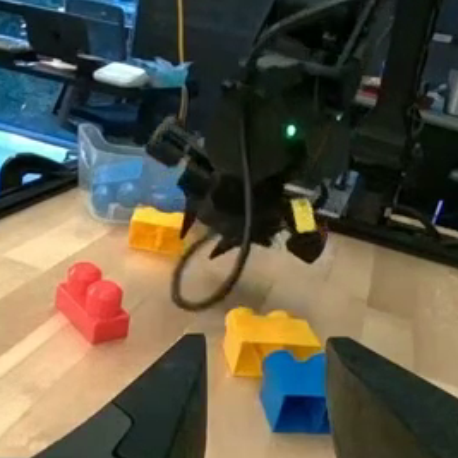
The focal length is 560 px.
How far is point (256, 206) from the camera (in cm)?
43.7
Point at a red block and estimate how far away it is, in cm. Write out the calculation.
Pixel: (88, 295)
Edge pixels: (67, 275), (124, 336)
Span in pixels = √((124 - 67)² + (336 - 275)²) = 83 px
True span ≈ 6.7 cm
Depth = focal length · true span / span in pixels = 560 · 6.7 / 83 = 45.2 cm
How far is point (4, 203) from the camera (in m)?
0.601
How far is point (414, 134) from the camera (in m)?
0.676
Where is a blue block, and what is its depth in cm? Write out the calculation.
Pixel: (294, 388)
Edge pixels: (294, 359), (294, 431)
Span in pixels = 431 - 359 = 72 px
True span ≈ 4.7 cm
Depth = focal length · true span / span in pixels = 560 · 4.7 / 72 = 36.6 cm
